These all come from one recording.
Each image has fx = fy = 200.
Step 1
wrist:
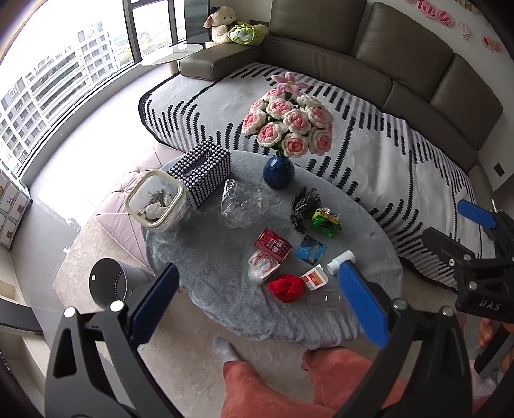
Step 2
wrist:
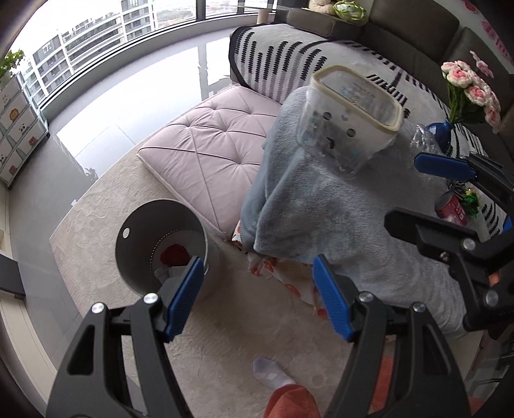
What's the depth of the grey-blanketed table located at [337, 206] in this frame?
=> ~30.5 cm
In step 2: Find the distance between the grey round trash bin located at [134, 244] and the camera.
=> ~43.7 cm
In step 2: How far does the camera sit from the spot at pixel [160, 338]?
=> ~5.9 cm
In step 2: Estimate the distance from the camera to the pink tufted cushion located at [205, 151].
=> ~69.4 cm
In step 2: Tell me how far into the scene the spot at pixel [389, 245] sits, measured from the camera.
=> ~27.4 cm
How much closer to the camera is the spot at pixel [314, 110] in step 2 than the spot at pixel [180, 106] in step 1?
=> 58.9 cm
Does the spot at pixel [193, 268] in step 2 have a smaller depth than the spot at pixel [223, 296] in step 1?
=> yes
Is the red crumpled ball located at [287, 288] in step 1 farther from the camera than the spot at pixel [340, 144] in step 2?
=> yes
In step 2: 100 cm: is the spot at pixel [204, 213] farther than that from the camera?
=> no
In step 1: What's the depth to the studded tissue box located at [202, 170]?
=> ~55.3 cm
